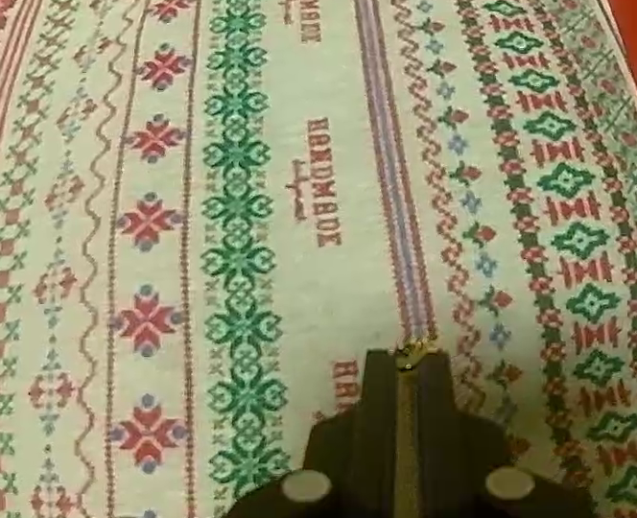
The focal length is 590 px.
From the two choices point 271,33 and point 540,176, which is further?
point 271,33

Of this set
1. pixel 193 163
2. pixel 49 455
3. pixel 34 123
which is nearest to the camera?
pixel 49 455

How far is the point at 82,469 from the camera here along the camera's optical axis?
13.6 cm

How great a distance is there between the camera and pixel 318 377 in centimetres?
14.2

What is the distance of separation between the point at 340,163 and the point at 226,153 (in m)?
0.03

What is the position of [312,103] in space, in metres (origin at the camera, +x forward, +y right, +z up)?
(0.173, -0.002, 0.046)

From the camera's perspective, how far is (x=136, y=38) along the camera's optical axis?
7.44 inches

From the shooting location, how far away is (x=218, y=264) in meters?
0.15

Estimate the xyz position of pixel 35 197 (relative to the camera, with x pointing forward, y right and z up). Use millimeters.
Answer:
(174, -92, 18)

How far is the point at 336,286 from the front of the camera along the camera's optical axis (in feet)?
0.49

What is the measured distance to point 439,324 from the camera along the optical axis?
14.5 cm

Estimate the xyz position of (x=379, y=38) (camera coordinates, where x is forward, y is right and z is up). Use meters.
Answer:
(0.181, 0.019, 0.071)

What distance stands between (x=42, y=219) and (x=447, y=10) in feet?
0.49

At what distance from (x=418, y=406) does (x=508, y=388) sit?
0.05 m

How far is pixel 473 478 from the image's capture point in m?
0.08

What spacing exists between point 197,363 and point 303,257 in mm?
39

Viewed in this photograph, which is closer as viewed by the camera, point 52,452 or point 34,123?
point 52,452

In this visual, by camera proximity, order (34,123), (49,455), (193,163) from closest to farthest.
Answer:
(49,455)
(193,163)
(34,123)

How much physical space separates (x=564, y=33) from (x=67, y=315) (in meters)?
0.18

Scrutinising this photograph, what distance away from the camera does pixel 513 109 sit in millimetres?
165

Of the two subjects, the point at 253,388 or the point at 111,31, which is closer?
the point at 253,388

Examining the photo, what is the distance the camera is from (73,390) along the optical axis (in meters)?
0.14
